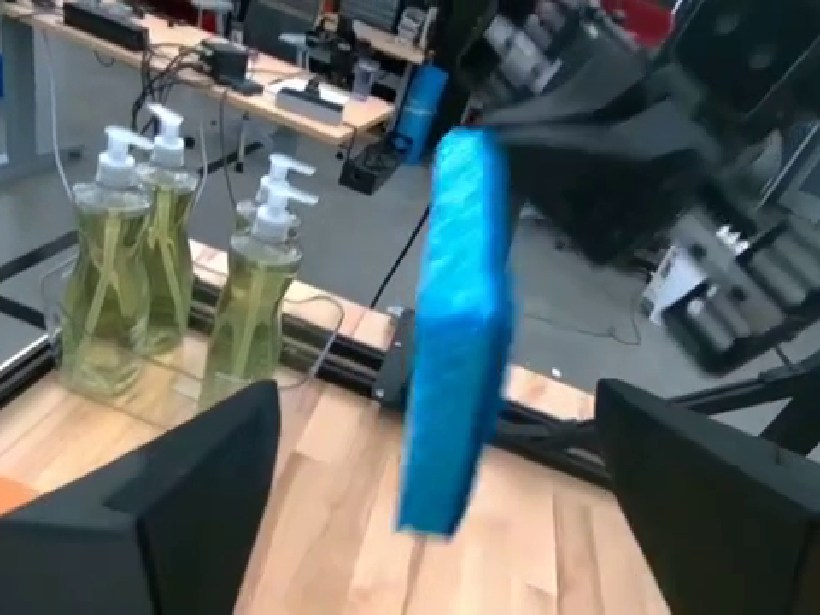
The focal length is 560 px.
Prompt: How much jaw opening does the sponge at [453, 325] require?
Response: Roughly 0.017 metres

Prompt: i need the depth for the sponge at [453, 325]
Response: Roughly 0.095 metres

